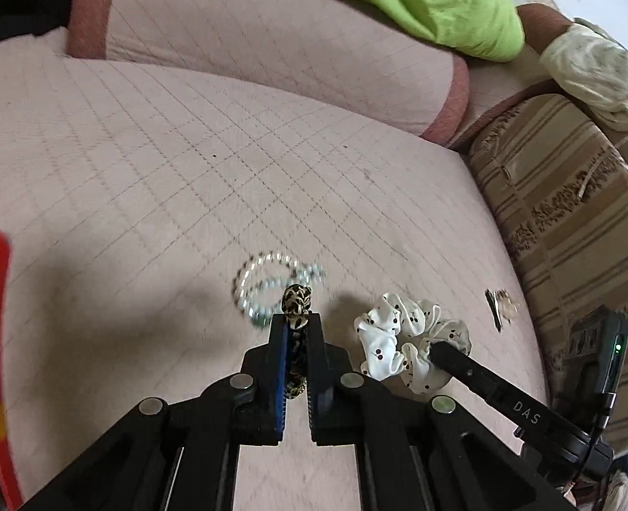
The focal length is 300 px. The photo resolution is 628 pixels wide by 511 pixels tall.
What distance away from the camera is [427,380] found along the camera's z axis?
202mm

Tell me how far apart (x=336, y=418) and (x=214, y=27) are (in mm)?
474

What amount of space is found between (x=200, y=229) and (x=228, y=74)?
0.996 ft

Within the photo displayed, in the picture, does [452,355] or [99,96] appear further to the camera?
[99,96]

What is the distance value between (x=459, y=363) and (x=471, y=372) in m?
0.013

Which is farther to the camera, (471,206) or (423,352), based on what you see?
(471,206)

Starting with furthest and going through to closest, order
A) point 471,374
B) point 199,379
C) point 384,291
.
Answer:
point 384,291 > point 199,379 > point 471,374

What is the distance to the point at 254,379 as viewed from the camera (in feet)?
0.272

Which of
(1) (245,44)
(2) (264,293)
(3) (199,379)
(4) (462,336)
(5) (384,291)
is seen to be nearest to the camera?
(3) (199,379)

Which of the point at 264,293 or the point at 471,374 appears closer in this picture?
the point at 471,374

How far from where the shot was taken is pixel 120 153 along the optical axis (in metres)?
0.233

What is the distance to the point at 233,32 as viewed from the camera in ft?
1.087

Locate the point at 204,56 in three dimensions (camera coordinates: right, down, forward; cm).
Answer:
(-16.3, -30.3, 35.2)

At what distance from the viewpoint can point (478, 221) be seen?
1.630 ft

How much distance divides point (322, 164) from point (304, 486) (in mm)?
347

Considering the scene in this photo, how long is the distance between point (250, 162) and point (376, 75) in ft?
1.017

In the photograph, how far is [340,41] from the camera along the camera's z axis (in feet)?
1.251

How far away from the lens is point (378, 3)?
33.8 cm

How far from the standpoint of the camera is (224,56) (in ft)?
1.184

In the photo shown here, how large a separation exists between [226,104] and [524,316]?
0.596 m

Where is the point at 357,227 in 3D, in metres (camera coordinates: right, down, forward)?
(0.050, -0.032, 0.332)

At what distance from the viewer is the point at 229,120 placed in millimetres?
322

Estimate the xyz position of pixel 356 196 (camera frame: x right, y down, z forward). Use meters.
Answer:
(0.052, -0.072, 0.357)
